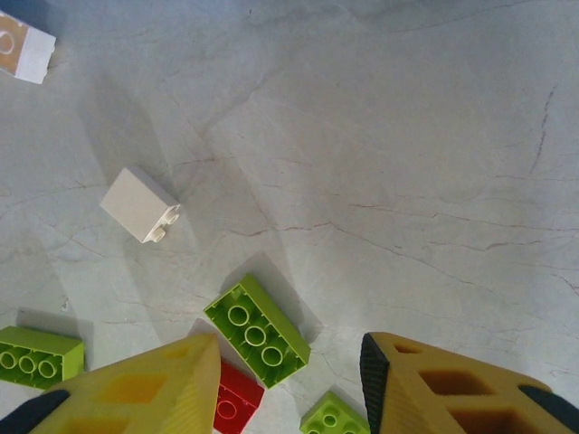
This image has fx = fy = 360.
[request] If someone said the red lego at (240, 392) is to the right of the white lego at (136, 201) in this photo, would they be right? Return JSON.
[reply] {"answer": "yes"}
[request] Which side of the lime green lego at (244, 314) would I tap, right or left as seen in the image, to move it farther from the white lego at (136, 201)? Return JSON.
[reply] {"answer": "left"}
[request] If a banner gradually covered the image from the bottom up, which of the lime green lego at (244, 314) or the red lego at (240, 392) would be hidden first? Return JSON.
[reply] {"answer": "the red lego"}
